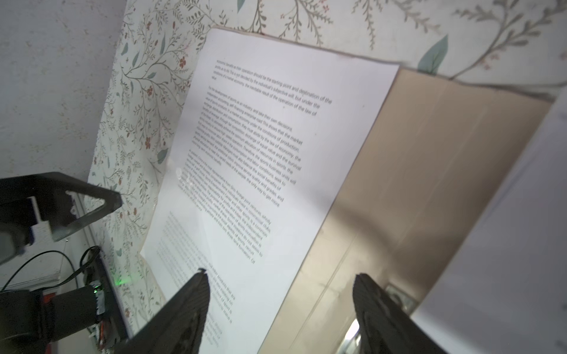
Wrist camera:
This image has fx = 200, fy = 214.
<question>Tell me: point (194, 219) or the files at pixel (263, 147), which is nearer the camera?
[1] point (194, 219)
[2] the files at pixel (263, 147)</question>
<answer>2</answer>
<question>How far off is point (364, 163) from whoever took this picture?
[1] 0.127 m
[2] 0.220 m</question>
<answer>1</answer>
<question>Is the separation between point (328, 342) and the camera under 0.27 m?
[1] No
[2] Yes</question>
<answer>2</answer>
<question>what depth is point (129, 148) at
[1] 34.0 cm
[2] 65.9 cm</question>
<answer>1</answer>
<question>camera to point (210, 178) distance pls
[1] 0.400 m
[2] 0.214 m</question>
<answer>2</answer>
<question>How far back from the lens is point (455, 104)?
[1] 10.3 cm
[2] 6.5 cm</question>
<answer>1</answer>
